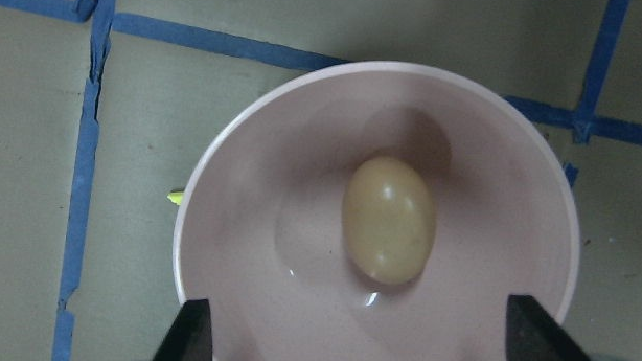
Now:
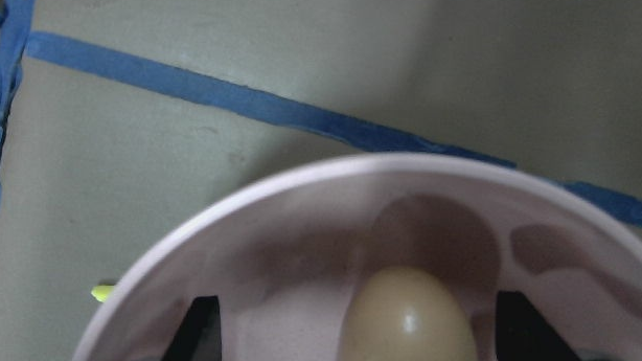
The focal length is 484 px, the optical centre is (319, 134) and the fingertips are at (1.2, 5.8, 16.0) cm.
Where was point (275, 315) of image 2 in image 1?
[296, 204]
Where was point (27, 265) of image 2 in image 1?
[120, 180]
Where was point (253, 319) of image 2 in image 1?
[282, 206]
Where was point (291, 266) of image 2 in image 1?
[305, 168]
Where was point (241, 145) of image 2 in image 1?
[266, 85]
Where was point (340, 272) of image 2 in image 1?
[340, 171]
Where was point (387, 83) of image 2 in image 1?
[366, 33]
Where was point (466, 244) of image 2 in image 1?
[426, 141]
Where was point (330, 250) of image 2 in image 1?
[333, 155]
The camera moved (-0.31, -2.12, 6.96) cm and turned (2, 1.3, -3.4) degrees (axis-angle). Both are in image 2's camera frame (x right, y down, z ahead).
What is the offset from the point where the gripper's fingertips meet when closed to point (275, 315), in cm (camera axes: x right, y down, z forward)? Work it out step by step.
Match in image 1: (296, 204)
Lens distortion: small
With the camera's turn undone = (296, 204) rotated by (-2, -1.3, 3.4) degrees = (280, 220)
Shift in y = 220 - 315 = -95 px
Pixels from centre = 220 - 134 = 86 px
Depth = (focal length × move down - pixels from centre × move ahead) / shift = (484 × (-2.12) - 86 × 6.96) / (-95) = (-1026.08 - 598.56) / (-95) = -1624.64 / (-95) = 17.1 cm
Right of the camera = (x - centre x) × depth / focal length = (275 - 319) × 17.1 / 484 = -1.6 cm
Down from the camera = (y - centre y) × depth / focal length = (315 - 134) × 17.1 / 484 = 6.4 cm
From the fingertips = (right, down, depth) - fingertips = (-1.6, 6.4, 17.1) - (1.2, 5.8, 16.0) = (-2.8, 0.6, 1.1) cm
Between the fingers? maybe
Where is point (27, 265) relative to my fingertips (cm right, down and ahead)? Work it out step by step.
Match in image 1: (120, 180)
Lens distortion: small
With the camera's turn undone = (120, 180) rotated by (-2, -1.3, 3.4) degrees = (103, 185)
Shift in y = 185 - 265 = -80 px
Pixels from centre = 185 - 134 = 51 px
Depth = (focal length × move down - pixels from centre × move ahead) / shift = (484 × (-2.12) - 51 × 6.96) / (-80) = (-1026.08 - 354.96) / (-80) = -1381.04 / (-80) = 17.3 cm
Right of the camera = (x - centre x) × depth / focal length = (27 - 319) × 17.3 / 484 = -10.4 cm
Down from the camera = (y - centre y) × depth / focal length = (265 - 134) × 17.3 / 484 = 4.7 cm
From the fingertips = (right, down, depth) - fingertips = (-10.4, 4.7, 17.3) - (1.2, 5.8, 16.0) = (-11.6, -1.1, 1.3) cm
Between the fingers? no
